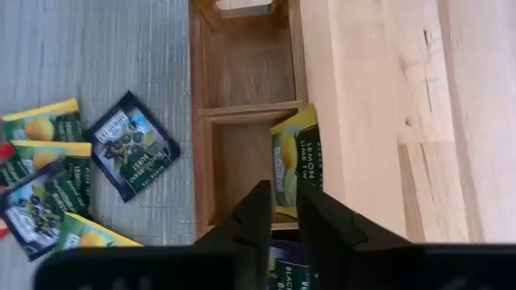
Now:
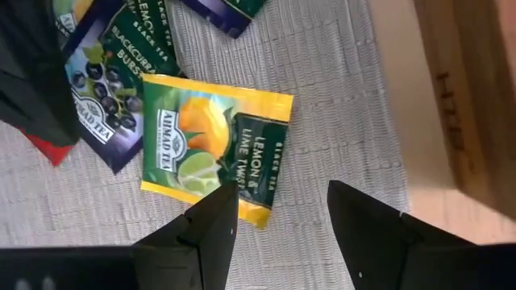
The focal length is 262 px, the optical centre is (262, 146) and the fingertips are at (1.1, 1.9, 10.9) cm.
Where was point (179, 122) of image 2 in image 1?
[79, 243]
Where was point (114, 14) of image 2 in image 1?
[57, 173]
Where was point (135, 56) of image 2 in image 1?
[63, 199]
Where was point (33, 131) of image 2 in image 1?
out of view
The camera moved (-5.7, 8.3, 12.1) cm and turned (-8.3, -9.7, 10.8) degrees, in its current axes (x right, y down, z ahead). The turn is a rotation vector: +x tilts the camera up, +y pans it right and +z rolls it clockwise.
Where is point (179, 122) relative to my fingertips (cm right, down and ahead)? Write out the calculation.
Match in image 1: (79, 243)
Lens distortion: small
Corrected for the turn = (79, 243) rotated by (8.3, 9.7, -10.8) degrees = (159, 220)
Parallax in y = 220 - 122 = 98 px
Pixels from centre = 220 - 146 = 74 px
Depth = (focal length * move down - pixels from centre * move ahead) / parallax = (262 * 8.3 - 74 * 12.1) / 98 = (2174.6 - 895.4) / 98 = 1279.2 / 98 = 13.1 cm
Right of the camera = (x - centre x) * depth / focal length = (179 - 262) * 13.1 / 262 = -4.1 cm
Down from the camera = (y - centre y) * depth / focal length = (122 - 146) * 13.1 / 262 = -1.2 cm
From the fingertips = (right, down, depth) - fingertips = (-4.1, -1.2, 13.1) - (1.1, 1.9, 10.9) = (-5.2, -3.1, 2.2) cm
Between the fingers? no
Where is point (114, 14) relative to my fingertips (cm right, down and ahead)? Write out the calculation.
Match in image 1: (57, 173)
Lens distortion: small
Corrected for the turn = (57, 173) rotated by (8.3, 9.7, -10.8) degrees = (127, 164)
Parallax in y = 164 - 14 = 150 px
Pixels from centre = 164 - 146 = 18 px
Depth = (focal length * move down - pixels from centre * move ahead) / parallax = (262 * 8.3 - 18 * 12.1) / 150 = (2174.6 - 217.8) / 150 = 1956.8 / 150 = 13.0 cm
Right of the camera ~ -7.4 cm
Down from the camera ~ -6.7 cm
From the fingertips = (right, down, depth) - fingertips = (-7.4, -6.7, 13.0) - (1.1, 1.9, 10.9) = (-8.5, -8.6, 2.1) cm
Between the fingers? no
